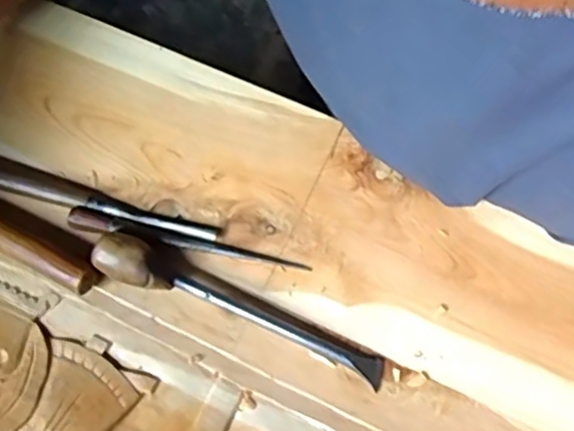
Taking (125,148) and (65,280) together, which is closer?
(65,280)

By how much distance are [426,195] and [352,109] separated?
7.2 cm

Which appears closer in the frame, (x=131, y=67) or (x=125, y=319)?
(x=125, y=319)

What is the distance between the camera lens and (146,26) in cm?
112.7

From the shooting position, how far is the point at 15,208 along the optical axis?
1.400ft

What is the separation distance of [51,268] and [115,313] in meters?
0.048

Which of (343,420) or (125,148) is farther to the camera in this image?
(125,148)

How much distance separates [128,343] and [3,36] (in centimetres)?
23.0

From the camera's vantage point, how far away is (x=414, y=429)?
1.260ft

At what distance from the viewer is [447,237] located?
0.410m

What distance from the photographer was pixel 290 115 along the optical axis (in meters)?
0.441

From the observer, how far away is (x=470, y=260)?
0.407 metres

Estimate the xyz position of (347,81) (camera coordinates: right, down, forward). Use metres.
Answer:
(0.035, -0.077, 0.380)

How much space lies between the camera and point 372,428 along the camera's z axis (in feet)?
1.259

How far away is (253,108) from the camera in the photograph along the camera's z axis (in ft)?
1.459

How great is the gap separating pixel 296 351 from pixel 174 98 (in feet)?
0.618

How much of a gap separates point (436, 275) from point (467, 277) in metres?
0.019

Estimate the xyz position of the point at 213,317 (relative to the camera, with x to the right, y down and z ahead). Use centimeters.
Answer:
(-4.5, 6.3, 40.9)

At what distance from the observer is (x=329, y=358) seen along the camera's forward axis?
397 mm

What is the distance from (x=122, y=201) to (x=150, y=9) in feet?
2.598

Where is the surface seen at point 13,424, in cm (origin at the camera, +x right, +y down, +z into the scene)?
(-15.3, 11.7, 36.5)
